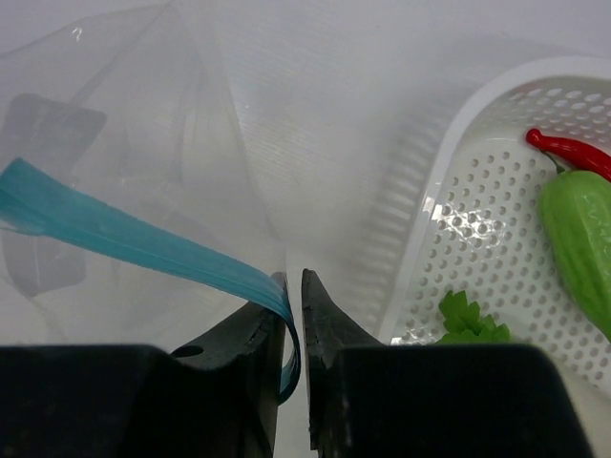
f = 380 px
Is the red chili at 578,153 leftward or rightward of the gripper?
Right.

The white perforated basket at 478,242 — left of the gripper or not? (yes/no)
No.

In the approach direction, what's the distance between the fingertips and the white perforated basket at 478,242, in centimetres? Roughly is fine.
About 10 centimetres.

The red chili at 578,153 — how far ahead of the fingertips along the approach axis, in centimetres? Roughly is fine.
About 14 centimetres.

